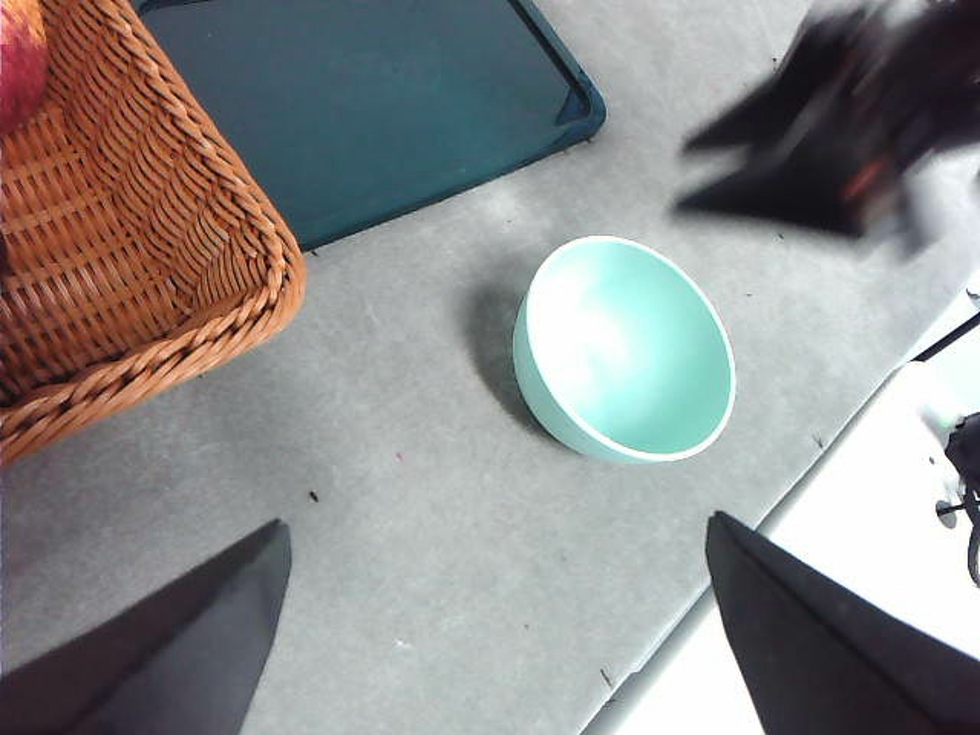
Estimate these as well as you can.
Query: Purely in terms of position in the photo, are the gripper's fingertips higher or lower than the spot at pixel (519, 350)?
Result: lower
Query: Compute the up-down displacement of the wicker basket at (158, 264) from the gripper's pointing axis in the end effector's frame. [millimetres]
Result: up 7
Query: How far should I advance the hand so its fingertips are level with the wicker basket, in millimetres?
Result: 193
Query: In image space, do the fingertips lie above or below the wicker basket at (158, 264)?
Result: below
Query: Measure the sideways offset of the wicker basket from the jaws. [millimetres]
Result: left 149
